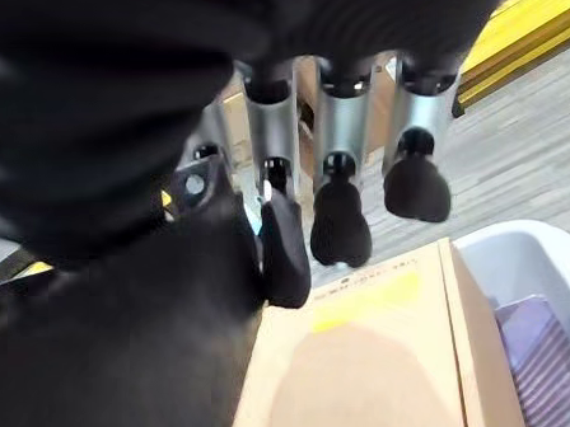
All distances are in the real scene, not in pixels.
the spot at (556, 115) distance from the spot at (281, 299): 1.334 m
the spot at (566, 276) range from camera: 0.284 m
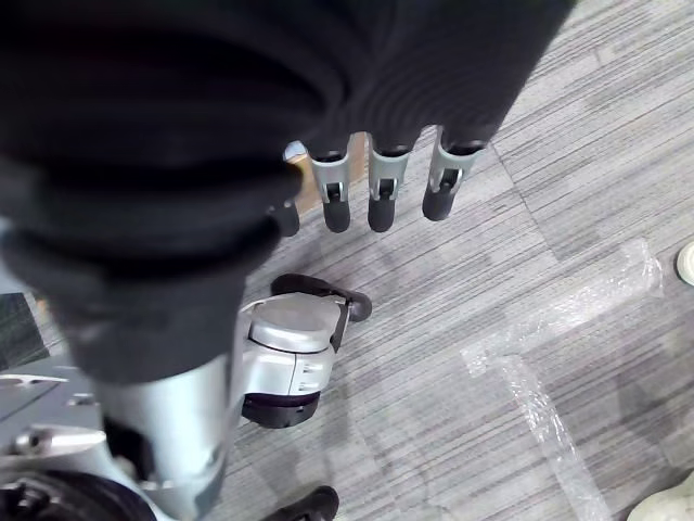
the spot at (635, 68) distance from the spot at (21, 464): 0.912 m
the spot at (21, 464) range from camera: 0.124 m
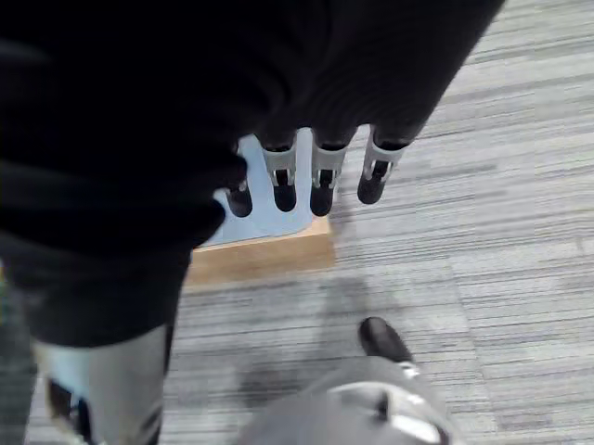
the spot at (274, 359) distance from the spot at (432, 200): 0.464 m
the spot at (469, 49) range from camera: 0.068 m
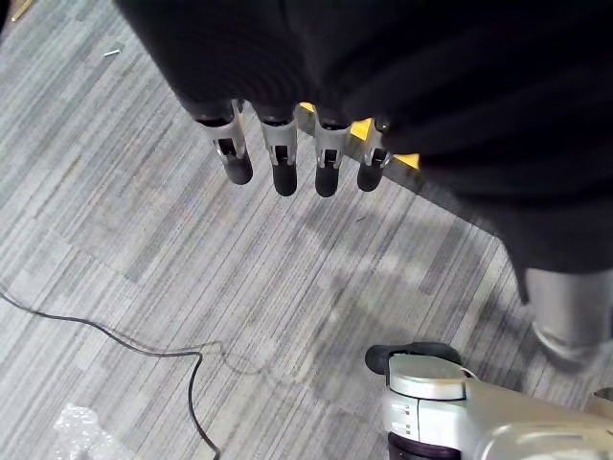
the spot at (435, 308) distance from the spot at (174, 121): 0.679 m
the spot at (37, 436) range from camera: 0.548 m
